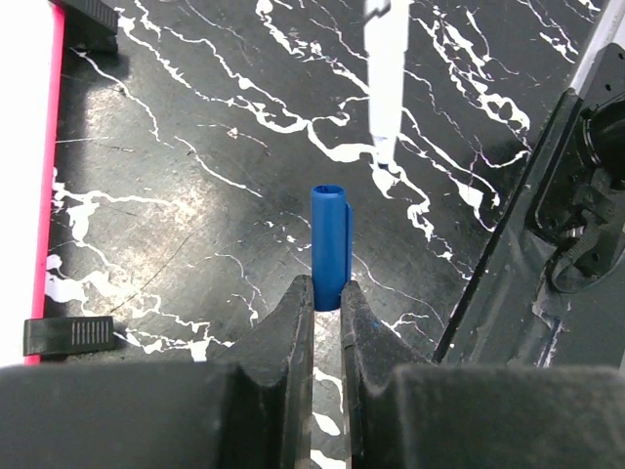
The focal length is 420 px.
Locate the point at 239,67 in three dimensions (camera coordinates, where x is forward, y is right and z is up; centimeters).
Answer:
(24.4, -4.1, 9.5)

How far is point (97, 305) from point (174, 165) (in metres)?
0.077

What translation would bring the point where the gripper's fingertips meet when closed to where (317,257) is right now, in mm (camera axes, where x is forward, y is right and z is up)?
(-16, -4, 12)

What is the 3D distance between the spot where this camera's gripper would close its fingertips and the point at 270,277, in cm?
7.6

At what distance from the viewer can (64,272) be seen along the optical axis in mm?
195

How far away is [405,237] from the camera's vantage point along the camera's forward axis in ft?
0.813

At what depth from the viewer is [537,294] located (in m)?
0.266

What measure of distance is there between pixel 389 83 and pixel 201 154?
0.130m

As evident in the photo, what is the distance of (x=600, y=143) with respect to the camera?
0.286 metres

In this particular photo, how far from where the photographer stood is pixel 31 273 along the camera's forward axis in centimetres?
16.7

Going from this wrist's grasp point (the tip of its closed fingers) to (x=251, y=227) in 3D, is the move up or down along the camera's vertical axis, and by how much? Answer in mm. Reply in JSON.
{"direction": "up", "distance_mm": 23}

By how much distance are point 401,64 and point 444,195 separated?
9.3 cm

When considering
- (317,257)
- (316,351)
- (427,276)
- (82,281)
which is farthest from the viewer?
(427,276)

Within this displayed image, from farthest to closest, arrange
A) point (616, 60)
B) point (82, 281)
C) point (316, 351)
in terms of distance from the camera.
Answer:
point (616, 60), point (316, 351), point (82, 281)

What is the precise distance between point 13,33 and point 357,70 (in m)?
0.177

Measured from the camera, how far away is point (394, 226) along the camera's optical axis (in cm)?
24.8

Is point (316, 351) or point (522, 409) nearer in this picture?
point (522, 409)

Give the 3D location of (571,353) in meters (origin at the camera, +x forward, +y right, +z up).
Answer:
(0.260, 0.167, -0.076)

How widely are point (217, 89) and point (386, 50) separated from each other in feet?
0.383

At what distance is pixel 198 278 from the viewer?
0.210 metres

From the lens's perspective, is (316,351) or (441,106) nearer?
(316,351)

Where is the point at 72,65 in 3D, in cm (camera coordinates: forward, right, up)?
(21.9, -12.1, 8.5)

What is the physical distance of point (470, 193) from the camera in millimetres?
269

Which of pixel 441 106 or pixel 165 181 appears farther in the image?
pixel 441 106

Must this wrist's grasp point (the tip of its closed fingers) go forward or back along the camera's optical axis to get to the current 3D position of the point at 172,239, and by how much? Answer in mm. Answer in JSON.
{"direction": "forward", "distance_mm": 63}

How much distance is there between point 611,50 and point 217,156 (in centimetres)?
33.8

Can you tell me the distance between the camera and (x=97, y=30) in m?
0.206
